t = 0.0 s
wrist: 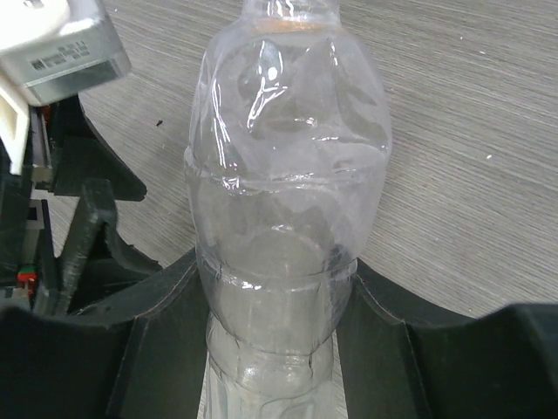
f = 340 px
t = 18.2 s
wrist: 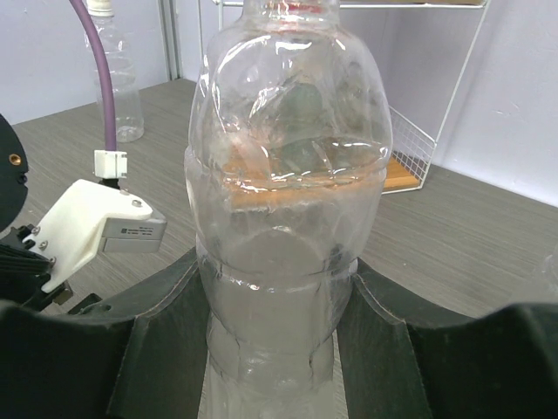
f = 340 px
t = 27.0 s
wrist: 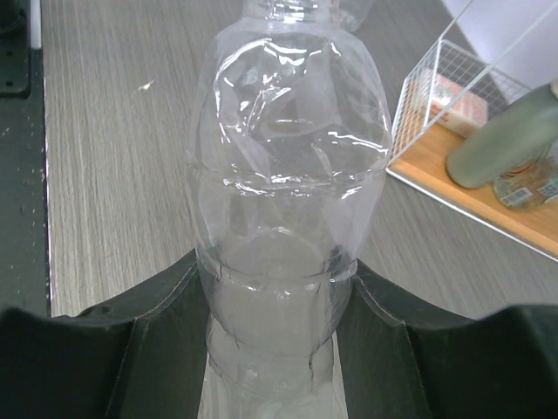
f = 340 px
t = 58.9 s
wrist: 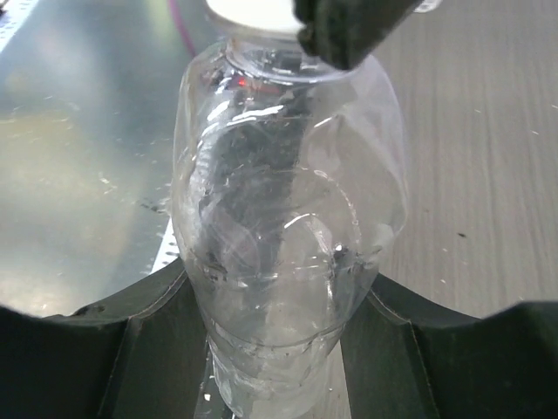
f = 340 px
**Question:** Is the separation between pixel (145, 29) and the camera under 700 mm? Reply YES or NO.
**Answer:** YES

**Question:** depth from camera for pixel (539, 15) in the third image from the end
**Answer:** 450 mm

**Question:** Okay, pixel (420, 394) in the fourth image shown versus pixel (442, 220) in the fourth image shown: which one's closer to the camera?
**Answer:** pixel (420, 394) in the fourth image shown

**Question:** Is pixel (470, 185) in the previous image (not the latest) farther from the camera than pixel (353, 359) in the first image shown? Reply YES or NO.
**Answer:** YES

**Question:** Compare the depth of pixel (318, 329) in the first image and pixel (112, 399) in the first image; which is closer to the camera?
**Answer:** pixel (112, 399) in the first image

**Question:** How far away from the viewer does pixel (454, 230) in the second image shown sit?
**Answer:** 446 mm

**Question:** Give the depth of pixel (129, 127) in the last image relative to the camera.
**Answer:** 436 mm

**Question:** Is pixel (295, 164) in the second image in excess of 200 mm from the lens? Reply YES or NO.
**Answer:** NO

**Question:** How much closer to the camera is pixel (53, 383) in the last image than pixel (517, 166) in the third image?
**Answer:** 377 mm

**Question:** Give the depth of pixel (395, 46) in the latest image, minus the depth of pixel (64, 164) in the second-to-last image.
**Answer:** 171 mm

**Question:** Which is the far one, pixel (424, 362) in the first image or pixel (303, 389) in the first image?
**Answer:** pixel (303, 389) in the first image

